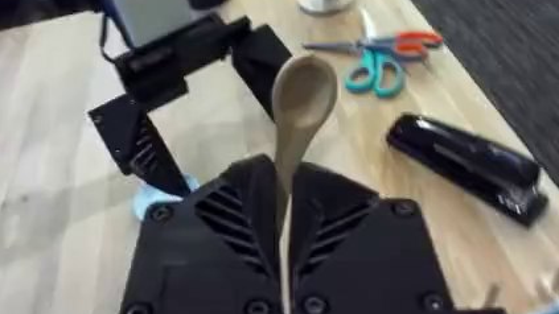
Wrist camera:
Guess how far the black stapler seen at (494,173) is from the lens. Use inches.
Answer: 19.2 inches
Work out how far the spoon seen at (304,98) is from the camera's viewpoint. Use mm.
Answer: 201 millimeters
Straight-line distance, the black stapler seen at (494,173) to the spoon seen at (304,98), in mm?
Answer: 357 millimeters
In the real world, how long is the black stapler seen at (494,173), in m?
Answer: 0.173 meters
